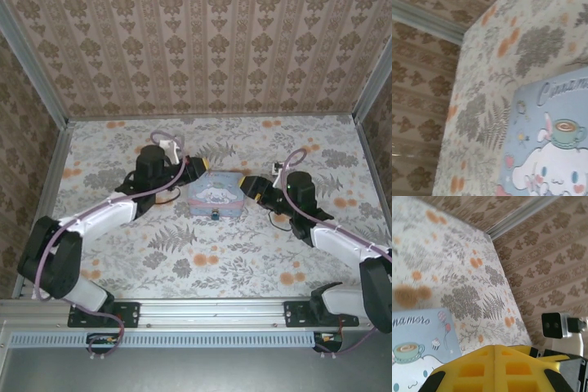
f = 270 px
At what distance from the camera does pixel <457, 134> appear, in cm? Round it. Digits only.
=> 64
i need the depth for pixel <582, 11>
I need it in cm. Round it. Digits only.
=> 34
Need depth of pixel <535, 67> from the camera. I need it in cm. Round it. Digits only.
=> 41
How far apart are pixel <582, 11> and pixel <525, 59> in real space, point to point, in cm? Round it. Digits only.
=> 12
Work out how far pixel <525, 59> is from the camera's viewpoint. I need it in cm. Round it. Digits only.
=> 44
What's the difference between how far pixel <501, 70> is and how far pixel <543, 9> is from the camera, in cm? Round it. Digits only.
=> 8
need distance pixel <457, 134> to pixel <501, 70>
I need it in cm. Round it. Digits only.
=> 21
